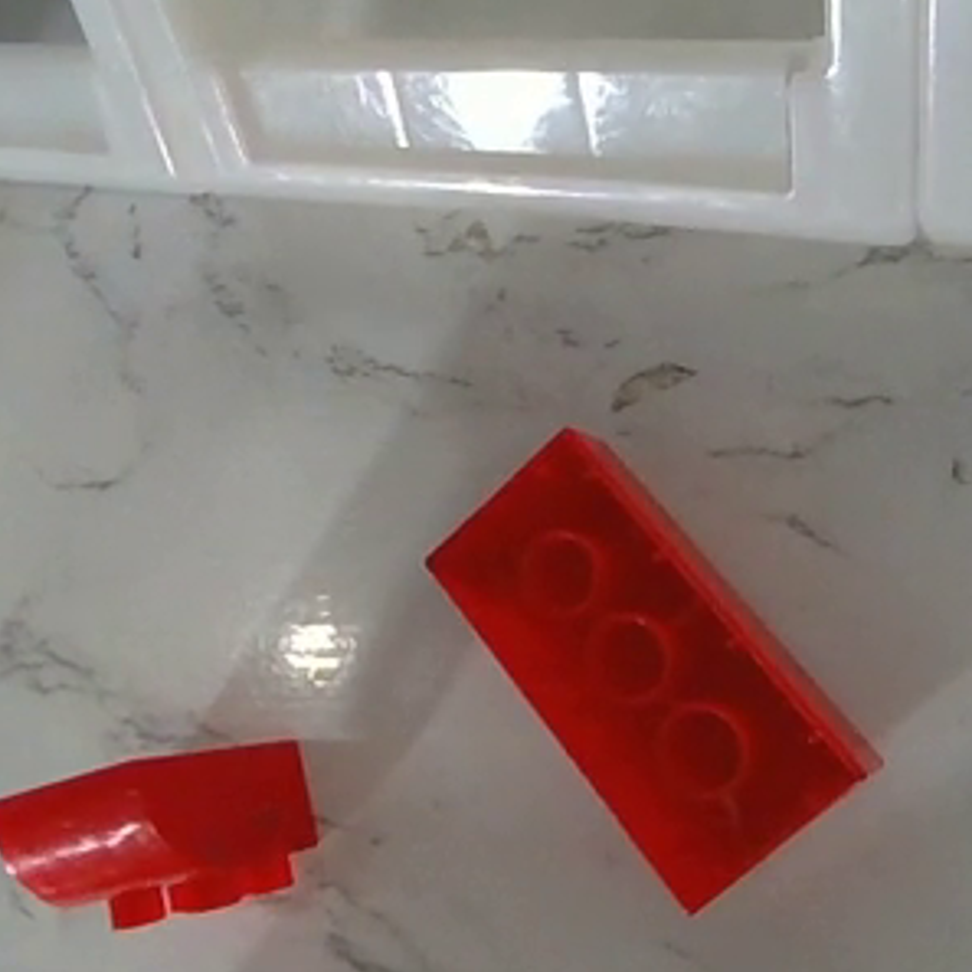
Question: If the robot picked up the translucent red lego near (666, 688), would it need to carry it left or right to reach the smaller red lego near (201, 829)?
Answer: Left.

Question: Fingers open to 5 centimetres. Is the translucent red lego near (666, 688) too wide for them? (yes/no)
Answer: No.

